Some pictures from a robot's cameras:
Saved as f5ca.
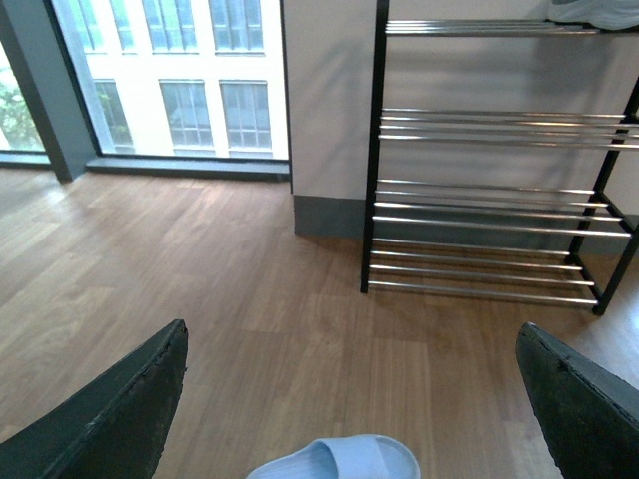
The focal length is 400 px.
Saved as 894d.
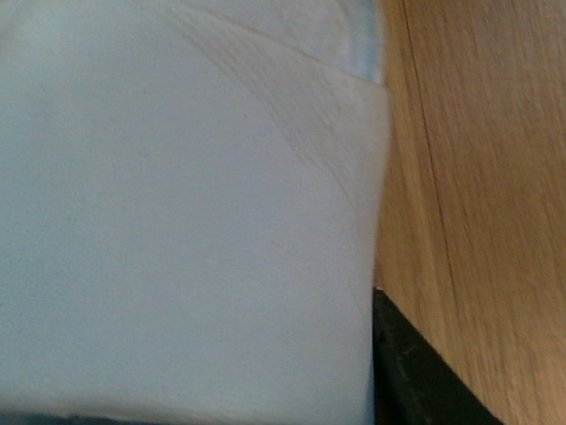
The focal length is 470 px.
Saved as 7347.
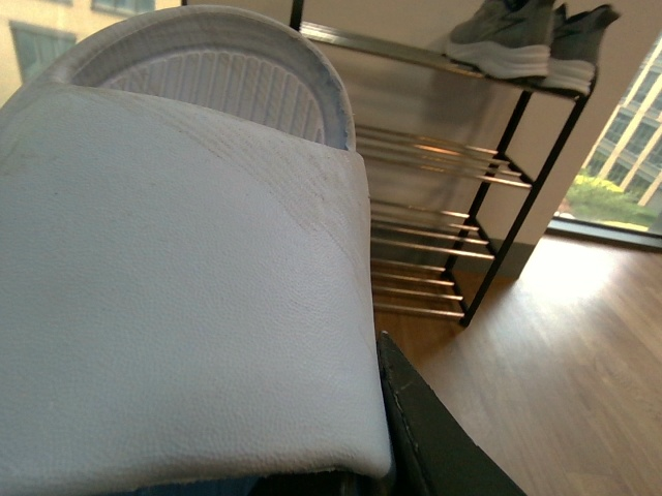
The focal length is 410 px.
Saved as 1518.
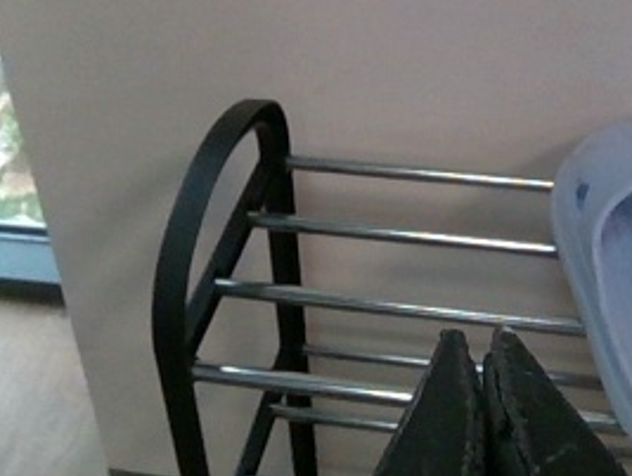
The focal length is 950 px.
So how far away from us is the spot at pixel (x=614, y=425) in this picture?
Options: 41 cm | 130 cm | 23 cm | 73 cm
41 cm
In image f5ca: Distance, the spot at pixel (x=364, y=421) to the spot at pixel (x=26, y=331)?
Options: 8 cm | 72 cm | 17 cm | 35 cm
72 cm
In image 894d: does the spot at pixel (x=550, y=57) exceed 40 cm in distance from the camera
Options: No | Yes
No
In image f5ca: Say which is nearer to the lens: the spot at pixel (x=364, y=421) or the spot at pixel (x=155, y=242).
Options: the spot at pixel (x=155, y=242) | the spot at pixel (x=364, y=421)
the spot at pixel (x=364, y=421)
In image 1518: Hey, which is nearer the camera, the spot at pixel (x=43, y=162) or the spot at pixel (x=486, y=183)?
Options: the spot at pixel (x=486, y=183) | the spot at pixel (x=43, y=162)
the spot at pixel (x=486, y=183)
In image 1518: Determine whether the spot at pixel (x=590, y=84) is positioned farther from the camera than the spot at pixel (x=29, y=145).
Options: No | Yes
No
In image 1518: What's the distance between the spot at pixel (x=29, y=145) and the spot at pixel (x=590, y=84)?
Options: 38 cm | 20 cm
38 cm
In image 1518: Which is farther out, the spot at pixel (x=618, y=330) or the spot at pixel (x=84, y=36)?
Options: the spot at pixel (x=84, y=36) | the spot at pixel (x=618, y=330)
the spot at pixel (x=84, y=36)
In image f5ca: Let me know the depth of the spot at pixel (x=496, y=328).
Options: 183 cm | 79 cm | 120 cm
79 cm
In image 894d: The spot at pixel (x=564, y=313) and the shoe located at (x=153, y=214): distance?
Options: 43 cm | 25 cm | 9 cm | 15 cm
15 cm
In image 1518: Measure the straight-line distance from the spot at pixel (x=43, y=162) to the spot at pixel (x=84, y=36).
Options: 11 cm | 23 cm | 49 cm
11 cm
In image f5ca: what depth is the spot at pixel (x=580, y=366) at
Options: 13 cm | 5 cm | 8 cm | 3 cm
8 cm
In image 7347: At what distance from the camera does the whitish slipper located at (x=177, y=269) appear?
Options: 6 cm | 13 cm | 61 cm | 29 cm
6 cm
